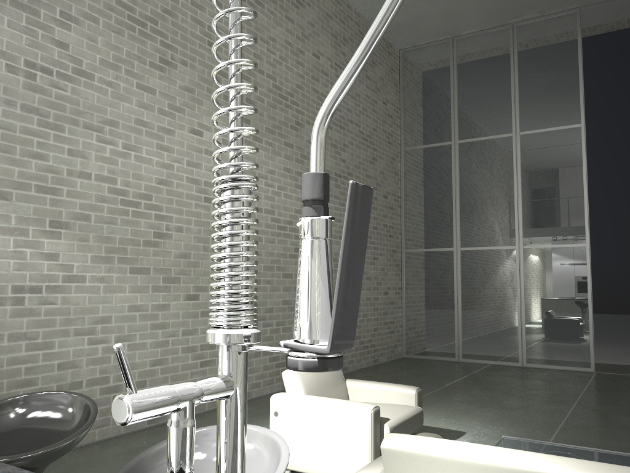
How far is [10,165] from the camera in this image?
13.5 ft

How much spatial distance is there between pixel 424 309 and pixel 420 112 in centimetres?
375

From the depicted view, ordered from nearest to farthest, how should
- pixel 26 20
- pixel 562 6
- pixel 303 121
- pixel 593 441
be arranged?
pixel 26 20 < pixel 593 441 < pixel 303 121 < pixel 562 6

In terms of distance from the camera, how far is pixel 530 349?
359 inches

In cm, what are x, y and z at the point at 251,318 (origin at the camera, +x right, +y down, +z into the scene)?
(-4, 5, 36)

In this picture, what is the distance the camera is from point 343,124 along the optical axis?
8.68m

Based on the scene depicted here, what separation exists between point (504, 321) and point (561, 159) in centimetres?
287

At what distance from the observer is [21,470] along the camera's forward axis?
1024 mm

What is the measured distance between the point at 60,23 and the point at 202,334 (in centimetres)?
319

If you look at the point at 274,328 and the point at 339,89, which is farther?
the point at 274,328

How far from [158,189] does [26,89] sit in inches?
58.0

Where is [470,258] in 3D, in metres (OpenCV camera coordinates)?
(2.79, 0.39, 9.76)

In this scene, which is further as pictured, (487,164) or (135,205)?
(487,164)

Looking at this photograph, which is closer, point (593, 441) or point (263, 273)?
point (593, 441)

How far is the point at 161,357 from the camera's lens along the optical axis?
528cm

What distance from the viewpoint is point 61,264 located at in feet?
14.5

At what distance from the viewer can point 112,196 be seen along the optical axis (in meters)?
4.88

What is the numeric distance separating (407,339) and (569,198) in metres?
3.76

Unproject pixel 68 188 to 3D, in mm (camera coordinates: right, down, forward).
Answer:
(-2035, -394, 4507)

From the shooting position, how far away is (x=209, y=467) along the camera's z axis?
4.96 ft

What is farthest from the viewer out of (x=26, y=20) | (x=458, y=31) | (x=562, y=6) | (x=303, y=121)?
(x=458, y=31)

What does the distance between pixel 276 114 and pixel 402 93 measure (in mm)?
4410

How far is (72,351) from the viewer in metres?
4.48
